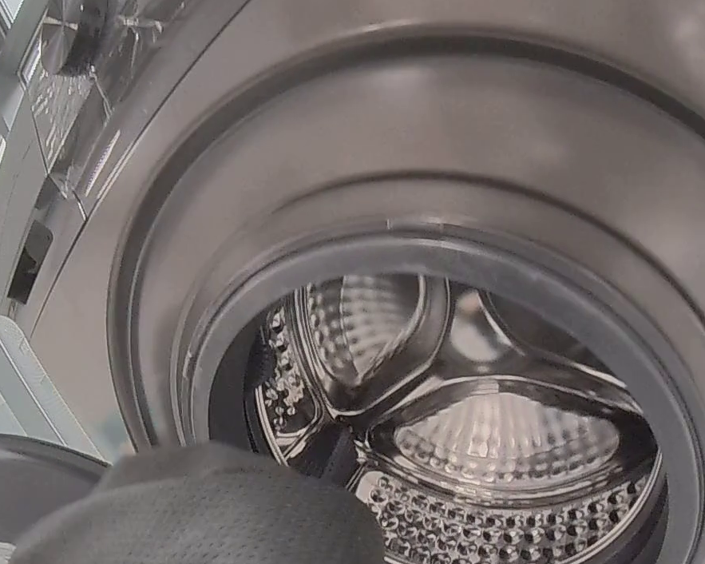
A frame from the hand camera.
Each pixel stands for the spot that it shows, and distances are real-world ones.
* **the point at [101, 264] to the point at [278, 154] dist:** 0.15 m
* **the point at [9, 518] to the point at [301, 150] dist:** 0.32 m
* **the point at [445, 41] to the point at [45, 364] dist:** 0.40 m
